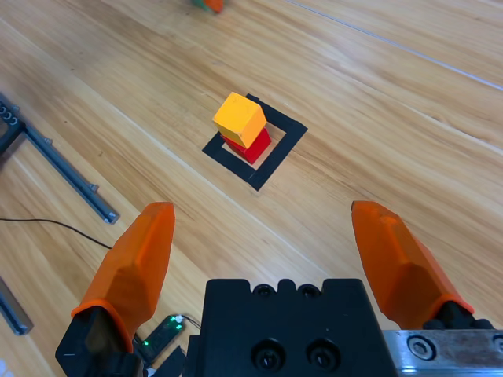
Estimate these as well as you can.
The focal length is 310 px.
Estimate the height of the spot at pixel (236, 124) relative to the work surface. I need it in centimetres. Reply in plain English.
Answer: Its height is 8.0 cm.
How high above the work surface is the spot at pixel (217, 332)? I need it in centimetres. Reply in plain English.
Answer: It's 28.7 cm up.
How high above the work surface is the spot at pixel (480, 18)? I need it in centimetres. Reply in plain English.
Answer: It's 0.0 cm up.
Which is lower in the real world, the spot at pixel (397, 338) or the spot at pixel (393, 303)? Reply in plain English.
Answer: The spot at pixel (393, 303) is lower.
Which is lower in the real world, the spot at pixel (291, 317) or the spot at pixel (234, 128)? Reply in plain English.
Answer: It's the spot at pixel (234, 128).
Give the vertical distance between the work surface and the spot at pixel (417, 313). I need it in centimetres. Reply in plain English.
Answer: Its height is 24.2 cm.
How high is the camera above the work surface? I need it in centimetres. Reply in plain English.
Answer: It's 35.8 cm up.
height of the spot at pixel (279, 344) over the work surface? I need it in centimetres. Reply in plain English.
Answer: It's 28.5 cm up.
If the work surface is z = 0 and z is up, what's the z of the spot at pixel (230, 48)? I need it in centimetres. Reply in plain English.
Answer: Its height is 0.0 cm.
